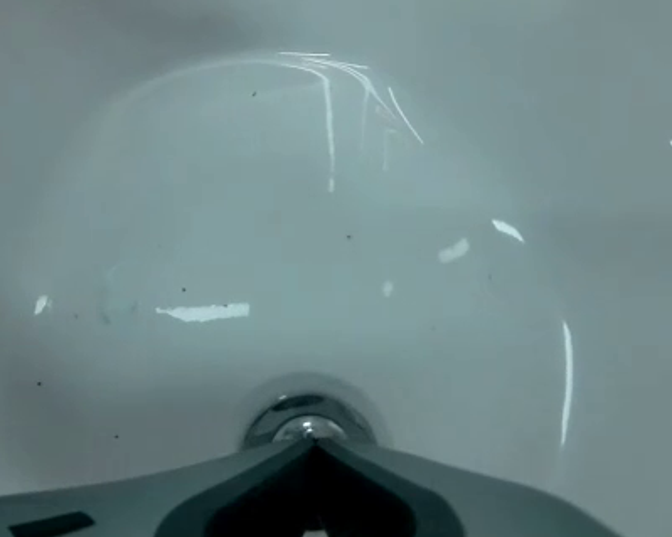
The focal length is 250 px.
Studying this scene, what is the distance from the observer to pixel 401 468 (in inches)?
2.74

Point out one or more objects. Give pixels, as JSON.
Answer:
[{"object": "tub floor", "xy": [277, 192]}, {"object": "round chrome drain stopper", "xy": [305, 425]}]

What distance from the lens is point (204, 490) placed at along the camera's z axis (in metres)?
0.05

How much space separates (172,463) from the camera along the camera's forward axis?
0.14 m

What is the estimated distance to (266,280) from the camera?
0.632ft
